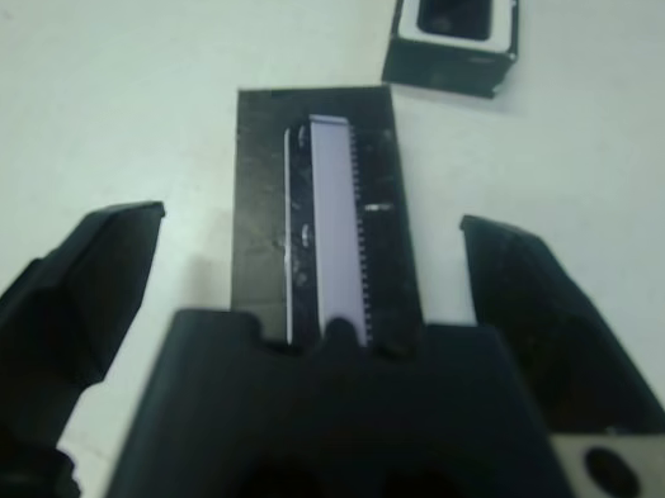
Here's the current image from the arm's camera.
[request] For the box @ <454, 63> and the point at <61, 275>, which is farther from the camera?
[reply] The box @ <454, 63>.
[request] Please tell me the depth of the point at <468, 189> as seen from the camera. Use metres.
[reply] Roughly 0.15 metres.
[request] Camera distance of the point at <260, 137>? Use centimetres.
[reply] Roughly 13 centimetres.
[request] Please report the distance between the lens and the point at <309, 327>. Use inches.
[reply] Roughly 4 inches.
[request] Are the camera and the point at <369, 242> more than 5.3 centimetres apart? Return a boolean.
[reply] True
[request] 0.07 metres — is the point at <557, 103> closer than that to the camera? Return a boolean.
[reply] False
